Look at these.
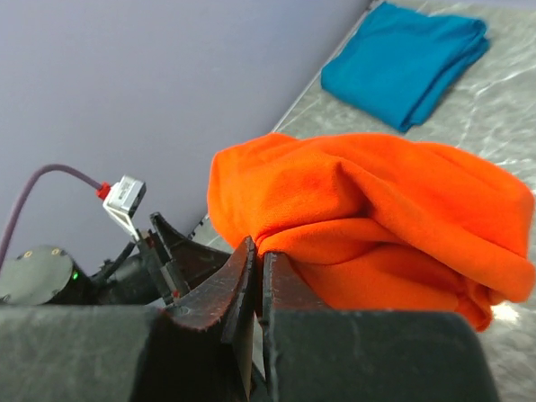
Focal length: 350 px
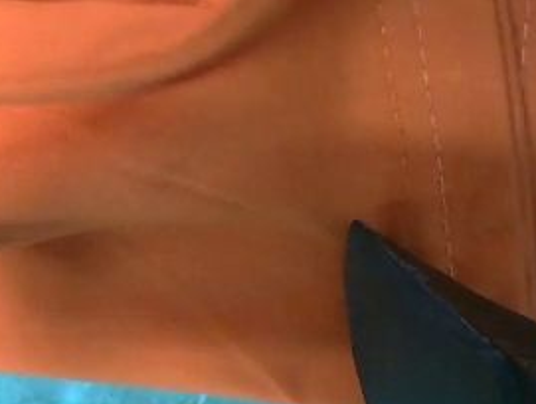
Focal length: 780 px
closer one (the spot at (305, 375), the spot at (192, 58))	The spot at (192, 58)
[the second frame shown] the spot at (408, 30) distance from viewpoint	138 millimeters
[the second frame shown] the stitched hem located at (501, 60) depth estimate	139 millimeters
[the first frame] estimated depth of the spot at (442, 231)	134 millimeters
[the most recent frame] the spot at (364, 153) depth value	148 millimeters
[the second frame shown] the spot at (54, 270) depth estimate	163 millimeters
